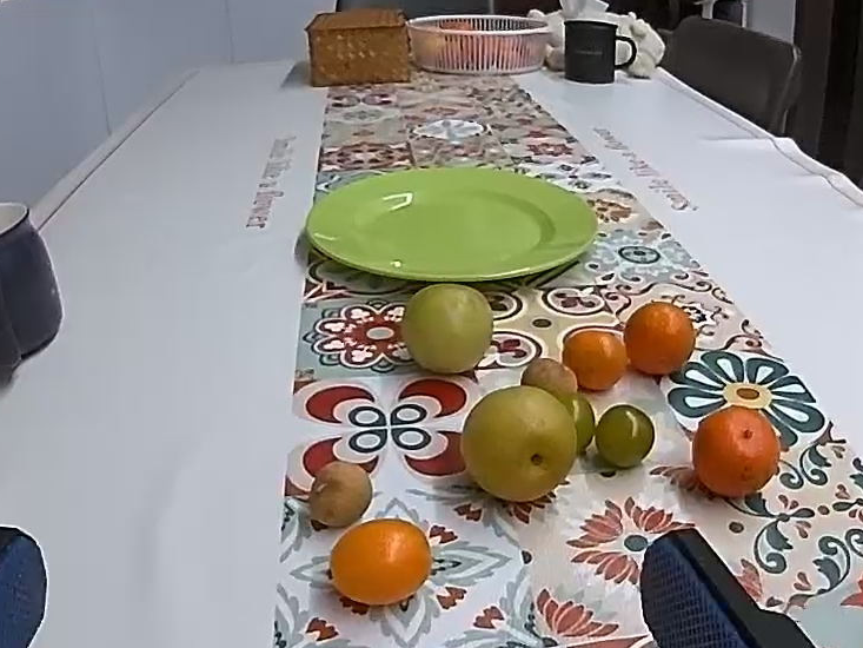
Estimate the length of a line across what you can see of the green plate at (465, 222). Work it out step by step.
Actual size ≈ 21.6 cm
Edge pixels: (306, 225), (596, 225)
Apparent size = 596 − 306 = 290 px
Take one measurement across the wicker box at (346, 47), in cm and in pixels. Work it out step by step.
Actual size ≈ 15.3 cm
Edge pixels: (309, 49), (408, 44)
Apparent size = √((408 − 309)² + (49 − 44)²) = 99 px
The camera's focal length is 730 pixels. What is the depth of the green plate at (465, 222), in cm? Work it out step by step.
Distance = focal length × actual size ÷ apparent size = 730 × 21.6 ÷ 290 = 54.4 cm
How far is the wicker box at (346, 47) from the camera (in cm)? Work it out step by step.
Distance = focal length × actual size ÷ apparent size = 730 × 15.3 ÷ 99 = 112.8 cm
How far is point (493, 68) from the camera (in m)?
1.111
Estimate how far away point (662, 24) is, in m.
2.192
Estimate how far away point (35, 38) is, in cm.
160.2
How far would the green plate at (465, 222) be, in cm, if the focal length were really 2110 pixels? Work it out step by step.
Distance = focal length × actual size ÷ apparent size = 2110 × 21.6 ÷ 290 = 157.2 cm
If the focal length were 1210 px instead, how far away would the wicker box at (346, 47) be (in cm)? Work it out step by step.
Distance = focal length × actual size ÷ apparent size = 1210 × 15.3 ÷ 99 = 187.0 cm
